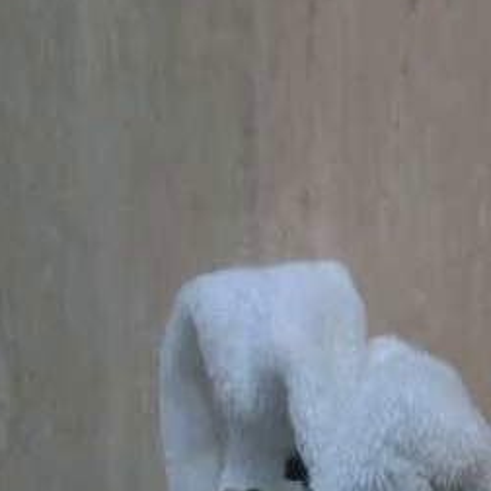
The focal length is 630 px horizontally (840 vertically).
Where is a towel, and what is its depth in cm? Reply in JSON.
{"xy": [273, 375], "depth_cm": 18.9}
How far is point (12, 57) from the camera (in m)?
0.236
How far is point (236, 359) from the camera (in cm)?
19.2
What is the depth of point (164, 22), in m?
0.239
